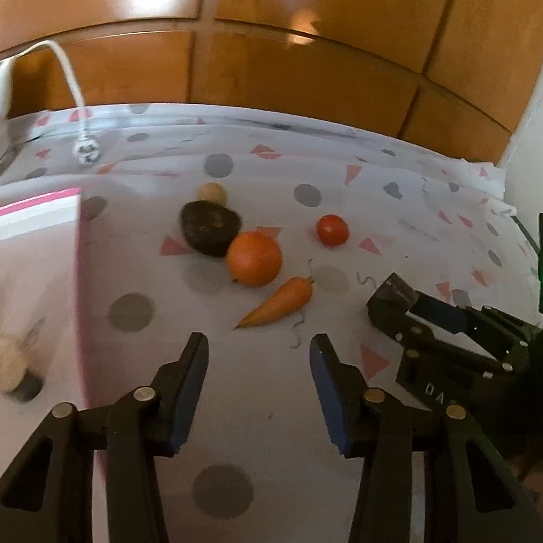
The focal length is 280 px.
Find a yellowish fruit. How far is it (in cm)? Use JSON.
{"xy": [212, 192], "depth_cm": 24.1}
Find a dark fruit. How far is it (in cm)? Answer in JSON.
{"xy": [210, 227], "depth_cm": 20.4}
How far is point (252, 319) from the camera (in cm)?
18.1
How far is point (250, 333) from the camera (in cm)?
17.8
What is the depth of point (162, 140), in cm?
32.5
